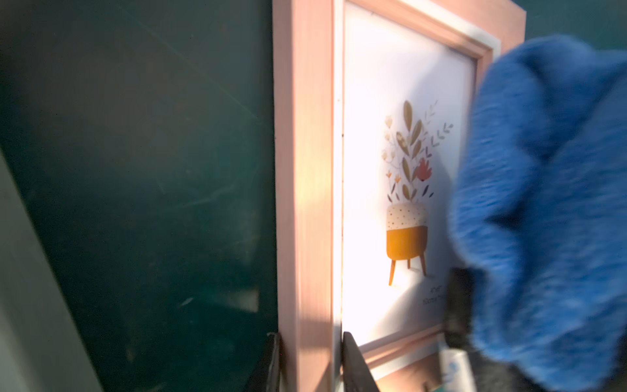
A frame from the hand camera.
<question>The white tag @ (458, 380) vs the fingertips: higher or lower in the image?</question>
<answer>Lower</answer>
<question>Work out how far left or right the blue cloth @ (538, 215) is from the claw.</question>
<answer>Right by 6.9 centimetres</answer>
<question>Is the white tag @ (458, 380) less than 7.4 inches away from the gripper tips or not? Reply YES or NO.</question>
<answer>YES</answer>
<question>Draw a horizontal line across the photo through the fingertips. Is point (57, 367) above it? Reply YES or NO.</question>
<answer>NO</answer>
